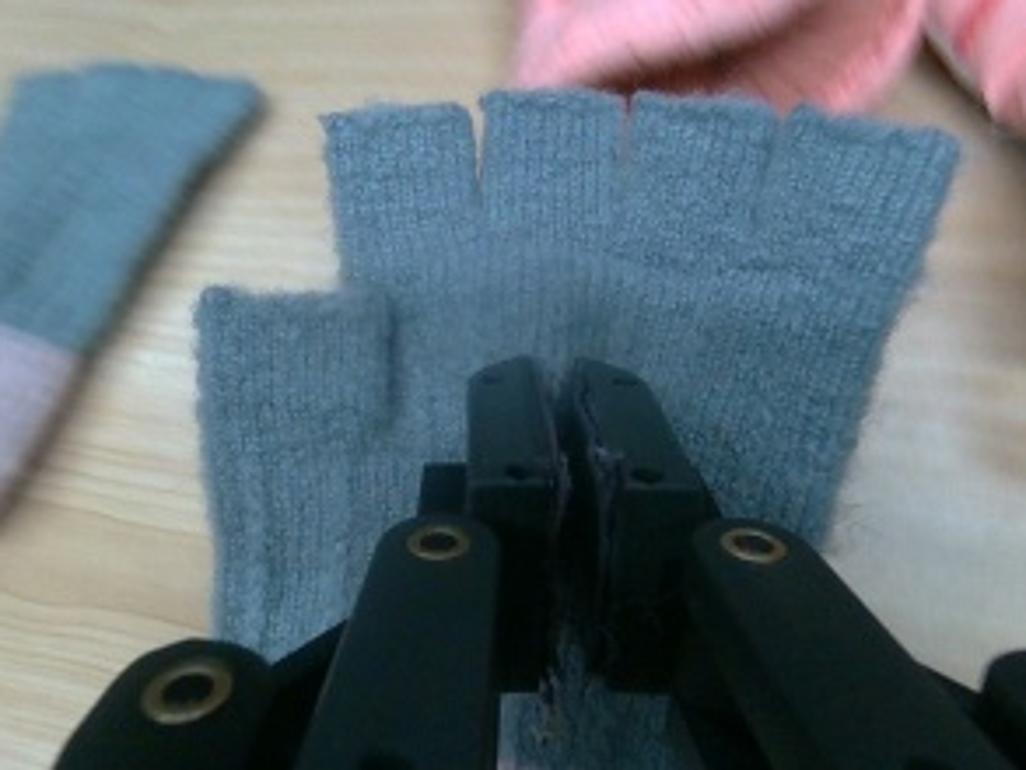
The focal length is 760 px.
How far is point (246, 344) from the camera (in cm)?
10.0
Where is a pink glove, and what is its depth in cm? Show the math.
Location: (793, 36)
Edges: (520, 42), (915, 42)
Apparent size = 915 - 520 = 395 px
Physical size ≈ 9.1 cm
Depth = focal length * physical size / apparent size = 760 * 9.1 / 395 = 17.5 cm
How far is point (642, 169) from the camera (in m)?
0.10
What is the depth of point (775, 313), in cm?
9.3
